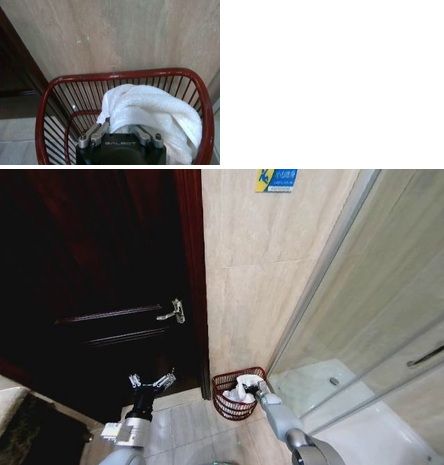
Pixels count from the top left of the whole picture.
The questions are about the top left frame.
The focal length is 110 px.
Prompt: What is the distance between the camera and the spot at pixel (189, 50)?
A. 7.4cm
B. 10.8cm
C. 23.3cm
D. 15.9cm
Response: C.

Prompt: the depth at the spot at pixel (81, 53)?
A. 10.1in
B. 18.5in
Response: A.

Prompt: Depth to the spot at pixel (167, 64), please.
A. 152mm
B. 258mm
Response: B.

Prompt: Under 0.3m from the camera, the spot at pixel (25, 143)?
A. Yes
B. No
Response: B.

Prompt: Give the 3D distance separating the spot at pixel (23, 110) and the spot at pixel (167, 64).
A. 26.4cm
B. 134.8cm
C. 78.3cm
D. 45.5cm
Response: C.

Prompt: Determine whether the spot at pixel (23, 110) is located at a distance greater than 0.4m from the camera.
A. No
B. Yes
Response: B.

